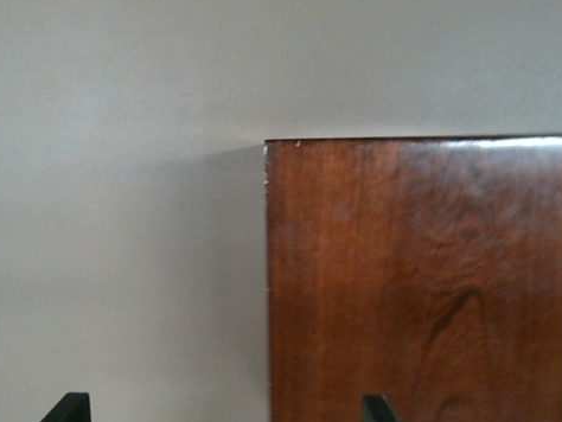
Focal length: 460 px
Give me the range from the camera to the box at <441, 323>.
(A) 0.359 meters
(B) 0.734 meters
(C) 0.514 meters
A
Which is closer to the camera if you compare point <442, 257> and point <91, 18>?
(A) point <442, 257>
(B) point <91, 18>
A
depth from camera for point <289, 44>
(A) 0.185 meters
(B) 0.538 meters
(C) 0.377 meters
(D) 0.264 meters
B
